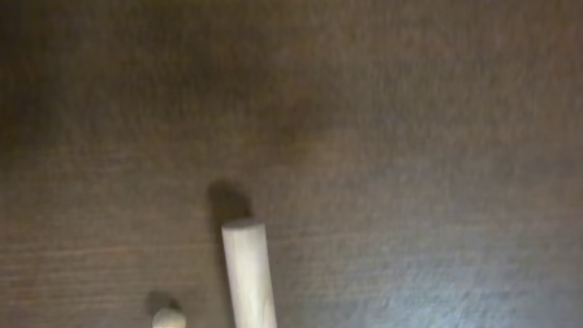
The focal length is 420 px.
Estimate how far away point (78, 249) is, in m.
0.162
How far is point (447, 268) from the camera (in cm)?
16.8
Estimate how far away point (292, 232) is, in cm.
16.4
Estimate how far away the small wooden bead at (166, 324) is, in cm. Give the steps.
Physical size ≈ 1.2 cm
Edges: (152, 324), (185, 324)
Size in pixels = 185 - 152 = 33 px
Distance = focal length · physical size / size in pixels = 420 · 1.2 / 33 = 15.3 cm
